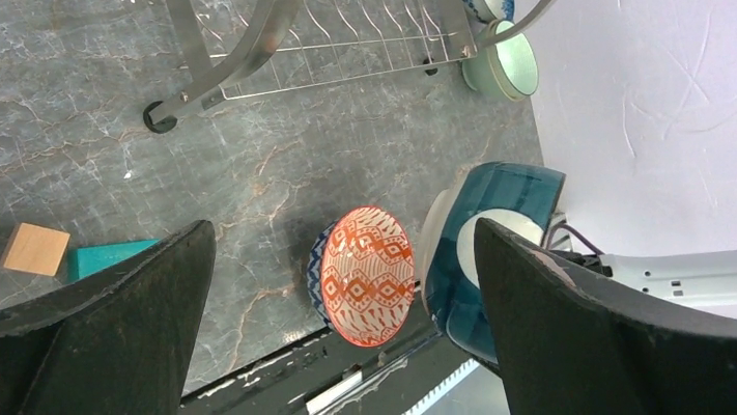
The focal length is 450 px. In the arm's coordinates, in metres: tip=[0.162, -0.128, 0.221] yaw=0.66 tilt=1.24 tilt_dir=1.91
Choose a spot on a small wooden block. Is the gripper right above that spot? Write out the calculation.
Small wooden block: at (37, 244)
Going straight down, the gripper lands at: (125, 249)
Gap right in the picture ≈ -0.055 m
Gap up in the picture ≈ 0.001 m
Picture right, in the arm's axes = (cos(yaw), sin(yaw)) = (cos(0.66), sin(0.66)) = (0.790, 0.613)
Picture up, in the arm's axes = (-sin(yaw), cos(yaw)) = (-0.613, 0.790)
Move = gap right × picture right + gap up × picture up = -0.055 × (0.790, 0.613) + 0.001 × (-0.613, 0.790) = (-0.044, -0.033) m
Goal = tip + move = (0.162, -0.128) + (-0.044, -0.033) = (0.118, -0.161) m
Length of the move = √((-0.044)² + (-0.033)²) = 0.055 m
Lined up (within 0.02 m)? 0.055 ≥ 0.02, so no
